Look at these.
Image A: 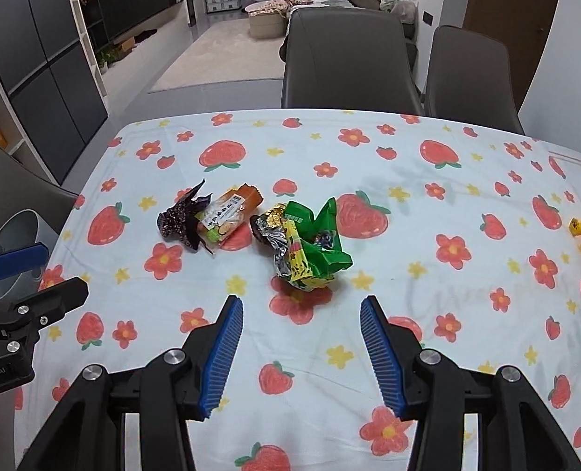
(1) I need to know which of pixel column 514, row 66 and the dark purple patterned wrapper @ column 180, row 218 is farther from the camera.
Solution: pixel column 514, row 66
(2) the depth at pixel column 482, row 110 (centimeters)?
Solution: about 81.1 cm
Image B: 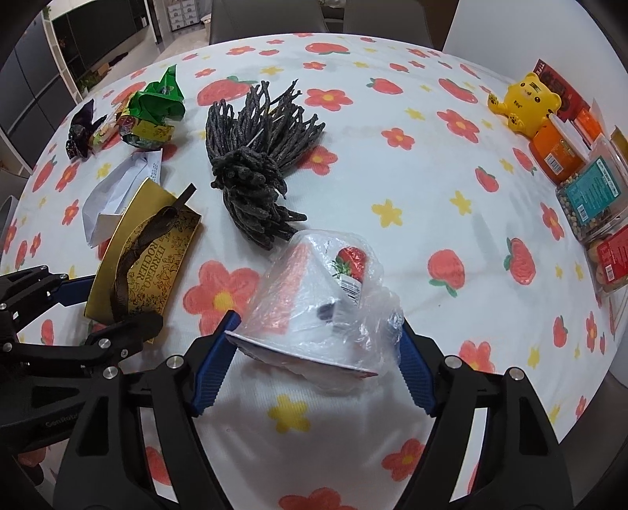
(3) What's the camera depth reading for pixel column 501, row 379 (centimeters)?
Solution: about 6.1 cm
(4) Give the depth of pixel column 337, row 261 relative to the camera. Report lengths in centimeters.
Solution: about 10.5 cm
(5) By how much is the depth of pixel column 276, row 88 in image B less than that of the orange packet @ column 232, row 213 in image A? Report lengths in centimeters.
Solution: 10.1 cm
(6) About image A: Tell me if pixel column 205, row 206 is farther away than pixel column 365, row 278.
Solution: yes
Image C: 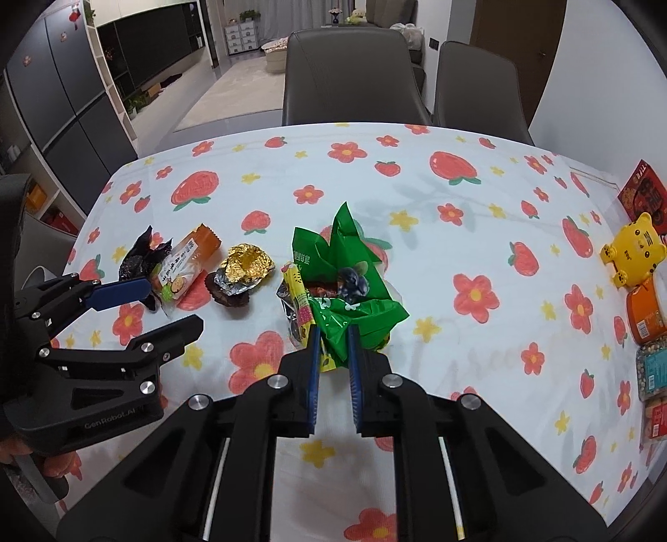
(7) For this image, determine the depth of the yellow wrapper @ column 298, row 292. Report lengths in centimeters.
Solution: about 14.0 cm
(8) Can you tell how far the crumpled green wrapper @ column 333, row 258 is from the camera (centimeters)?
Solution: about 14.7 cm
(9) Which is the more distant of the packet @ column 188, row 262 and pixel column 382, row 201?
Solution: pixel column 382, row 201
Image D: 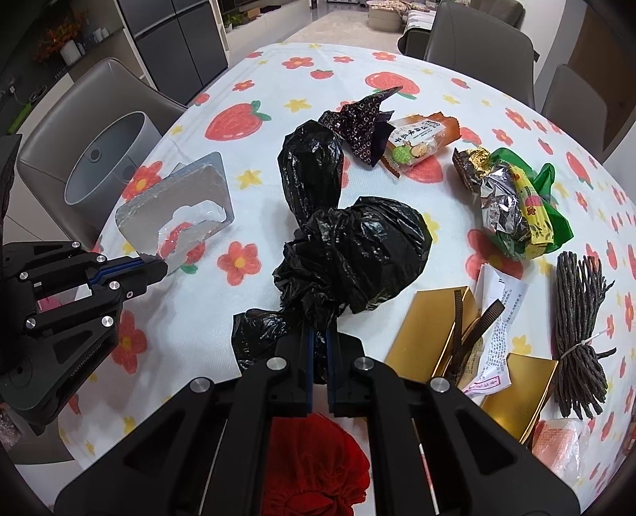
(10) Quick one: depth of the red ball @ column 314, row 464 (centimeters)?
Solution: about 8.2 cm
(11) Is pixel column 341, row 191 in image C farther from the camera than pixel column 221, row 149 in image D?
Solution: yes
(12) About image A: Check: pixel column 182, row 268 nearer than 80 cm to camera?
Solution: yes
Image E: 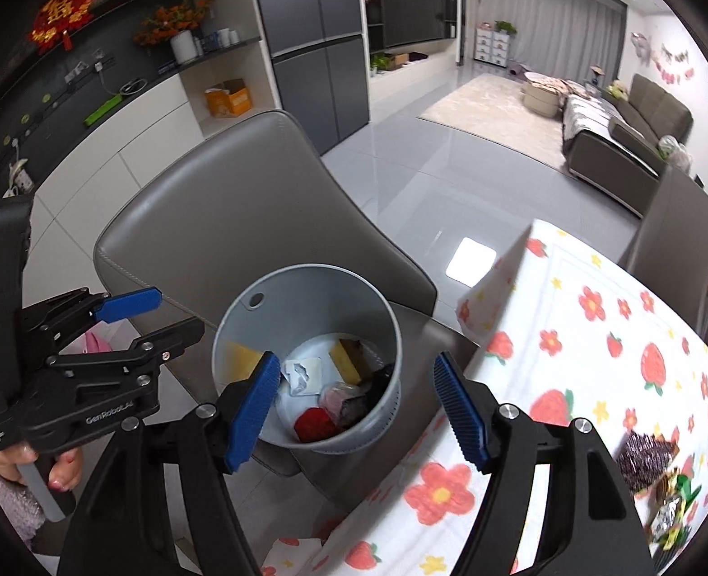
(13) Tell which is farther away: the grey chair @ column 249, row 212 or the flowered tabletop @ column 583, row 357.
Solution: the grey chair
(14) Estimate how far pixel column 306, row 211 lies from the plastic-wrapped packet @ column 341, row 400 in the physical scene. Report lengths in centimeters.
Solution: about 33.0 cm
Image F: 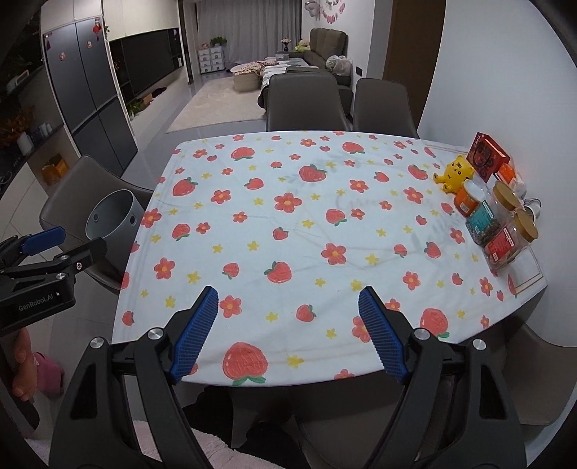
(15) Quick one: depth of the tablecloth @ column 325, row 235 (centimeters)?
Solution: about 48.8 cm
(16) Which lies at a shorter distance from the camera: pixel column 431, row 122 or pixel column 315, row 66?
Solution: pixel column 431, row 122
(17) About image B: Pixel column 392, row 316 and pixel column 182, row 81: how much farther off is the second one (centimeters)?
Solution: about 16.6 cm
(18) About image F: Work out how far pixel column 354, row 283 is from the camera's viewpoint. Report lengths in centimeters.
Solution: about 41.8 cm
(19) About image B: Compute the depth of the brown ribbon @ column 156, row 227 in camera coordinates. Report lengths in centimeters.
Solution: about 12.8 cm
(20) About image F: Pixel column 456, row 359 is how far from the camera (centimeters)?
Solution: about 6.2 cm
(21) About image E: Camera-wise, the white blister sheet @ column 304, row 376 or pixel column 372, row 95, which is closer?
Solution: the white blister sheet @ column 304, row 376
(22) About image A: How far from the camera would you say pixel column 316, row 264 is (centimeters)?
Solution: about 26.3 cm
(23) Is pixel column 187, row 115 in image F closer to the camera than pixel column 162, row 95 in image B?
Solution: no
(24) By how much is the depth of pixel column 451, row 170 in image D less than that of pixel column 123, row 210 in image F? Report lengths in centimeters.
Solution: 47.1 cm
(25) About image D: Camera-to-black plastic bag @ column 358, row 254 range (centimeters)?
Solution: about 10.7 cm
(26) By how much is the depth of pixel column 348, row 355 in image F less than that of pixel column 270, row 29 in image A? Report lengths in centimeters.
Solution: 239.1 cm
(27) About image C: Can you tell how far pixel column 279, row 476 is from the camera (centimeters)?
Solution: about 15.1 cm
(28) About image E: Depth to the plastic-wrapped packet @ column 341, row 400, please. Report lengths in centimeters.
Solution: about 46.1 cm
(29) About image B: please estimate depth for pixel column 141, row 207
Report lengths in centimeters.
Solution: about 12.3 cm
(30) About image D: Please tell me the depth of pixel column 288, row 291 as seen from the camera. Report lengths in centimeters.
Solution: about 11.4 cm
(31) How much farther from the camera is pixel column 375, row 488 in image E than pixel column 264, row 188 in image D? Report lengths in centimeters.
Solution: 18.8 cm
